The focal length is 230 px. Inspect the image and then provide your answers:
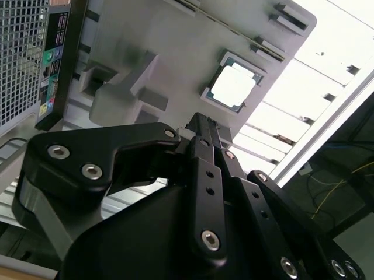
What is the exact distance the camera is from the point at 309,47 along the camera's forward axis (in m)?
0.270

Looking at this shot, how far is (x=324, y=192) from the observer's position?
1462mm

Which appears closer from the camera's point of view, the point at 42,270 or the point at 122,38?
the point at 122,38

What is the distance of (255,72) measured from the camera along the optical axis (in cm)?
27.1

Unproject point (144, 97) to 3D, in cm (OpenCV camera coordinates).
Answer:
(-5.1, -5.1, 28.2)

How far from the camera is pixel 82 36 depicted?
0.271 meters

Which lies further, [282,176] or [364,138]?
[364,138]

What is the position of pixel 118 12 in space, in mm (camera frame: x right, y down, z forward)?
(-75, -141, 254)

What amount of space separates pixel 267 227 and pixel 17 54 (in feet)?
0.749

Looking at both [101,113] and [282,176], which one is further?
[282,176]

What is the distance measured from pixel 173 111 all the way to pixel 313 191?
146.5 centimetres

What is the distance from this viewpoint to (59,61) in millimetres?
270

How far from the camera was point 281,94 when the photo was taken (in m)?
0.301

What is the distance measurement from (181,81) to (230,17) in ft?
0.299

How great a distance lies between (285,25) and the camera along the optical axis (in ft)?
0.759

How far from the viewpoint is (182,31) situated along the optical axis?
261 mm

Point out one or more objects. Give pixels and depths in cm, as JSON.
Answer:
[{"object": "cpu", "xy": [232, 85], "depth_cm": 27.6}]

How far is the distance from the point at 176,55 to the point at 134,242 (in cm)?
24.9
